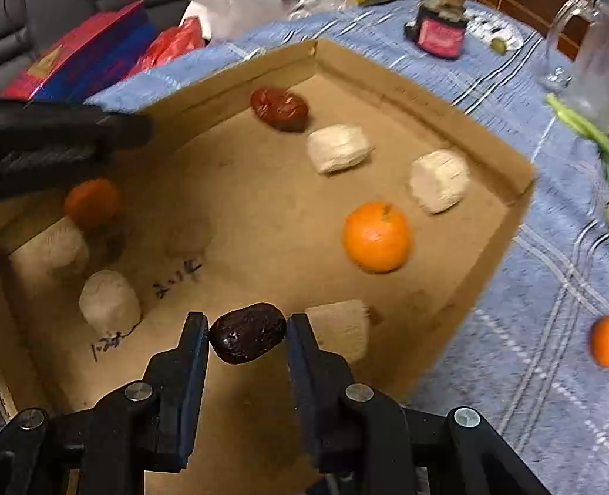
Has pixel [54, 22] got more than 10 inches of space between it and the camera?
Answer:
Yes
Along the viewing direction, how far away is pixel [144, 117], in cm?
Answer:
About 15.4 centimeters
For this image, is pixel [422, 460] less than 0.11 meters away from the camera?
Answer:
Yes
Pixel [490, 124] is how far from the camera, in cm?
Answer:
About 28.0 centimeters
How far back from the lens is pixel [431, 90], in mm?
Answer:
About 295 millimeters
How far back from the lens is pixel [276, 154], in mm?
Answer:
About 229 millimeters
